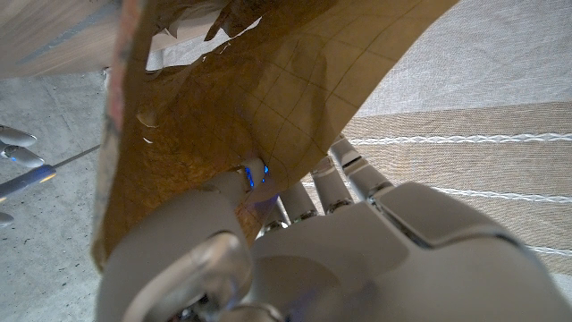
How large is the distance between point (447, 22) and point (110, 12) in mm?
522

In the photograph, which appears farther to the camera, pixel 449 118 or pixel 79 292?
pixel 79 292

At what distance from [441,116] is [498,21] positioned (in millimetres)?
142

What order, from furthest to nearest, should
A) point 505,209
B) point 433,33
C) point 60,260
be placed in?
point 60,260 → point 505,209 → point 433,33

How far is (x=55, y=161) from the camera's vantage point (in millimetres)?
652

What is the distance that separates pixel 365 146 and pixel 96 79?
3.138ft

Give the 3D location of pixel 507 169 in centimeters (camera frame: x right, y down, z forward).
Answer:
(42.0, 0.6, 37.1)

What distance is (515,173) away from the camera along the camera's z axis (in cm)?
36.8

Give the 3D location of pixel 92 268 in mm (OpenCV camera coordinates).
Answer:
(-707, 353, 744)

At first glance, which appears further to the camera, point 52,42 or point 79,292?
point 79,292

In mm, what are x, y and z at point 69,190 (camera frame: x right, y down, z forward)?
(-728, 76, 682)

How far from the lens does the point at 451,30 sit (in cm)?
33.3

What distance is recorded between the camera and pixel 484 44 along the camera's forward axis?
0.324 m

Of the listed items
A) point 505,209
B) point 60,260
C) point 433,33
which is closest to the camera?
point 433,33

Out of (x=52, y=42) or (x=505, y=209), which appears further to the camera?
(x=505, y=209)

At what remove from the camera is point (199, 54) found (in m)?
0.551

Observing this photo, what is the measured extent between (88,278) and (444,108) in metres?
1.183

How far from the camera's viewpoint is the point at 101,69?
0.707 meters

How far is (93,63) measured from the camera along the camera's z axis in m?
0.582

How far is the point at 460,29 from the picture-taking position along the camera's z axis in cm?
32.8

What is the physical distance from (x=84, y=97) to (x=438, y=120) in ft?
3.507

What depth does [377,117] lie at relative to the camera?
429mm

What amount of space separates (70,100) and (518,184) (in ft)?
4.021
